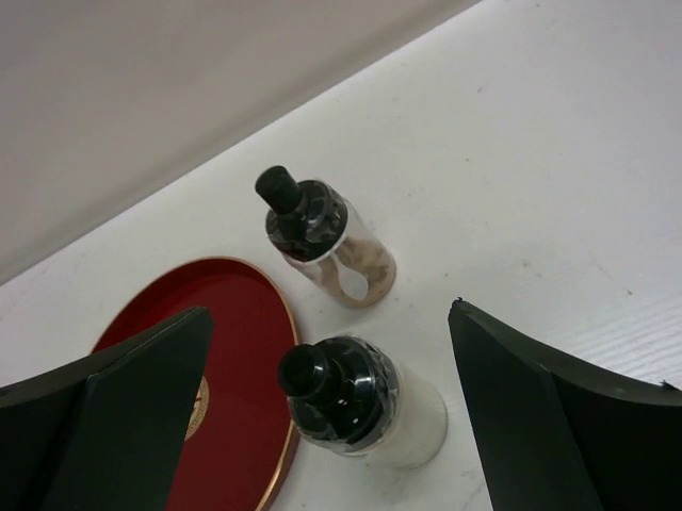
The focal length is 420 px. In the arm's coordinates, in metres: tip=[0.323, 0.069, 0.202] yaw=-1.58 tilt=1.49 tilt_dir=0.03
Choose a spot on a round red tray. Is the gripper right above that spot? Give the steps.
Round red tray: pixel (242, 437)
Spot straight below the gripper: (466, 421)
Offset right in the picture ≈ -0.186 m
Offset up in the picture ≈ 0.009 m (as if seen from straight overhead; perspective puts the point's pixel below the landing spot)
Picture right, in the arm's axes = (cos(yaw), sin(yaw)) = (cos(-1.58), sin(-1.58)) = (-0.009, -1.000)
Picture up, in the arm's axes = (-sin(yaw), cos(yaw)) = (1.000, -0.009)
Move = offset right × picture right + offset up × picture up = -0.186 × (-0.009, -1.000) + 0.009 × (1.000, -0.009) = (0.011, 0.186) m
Target = tip + move = (0.323, 0.069) + (0.011, 0.186) = (0.334, 0.255) m
Length of the move = √(0.011² + 0.186²) = 0.186 m
Lined up (within 0.02 m)? 0.186 ≥ 0.02, so no
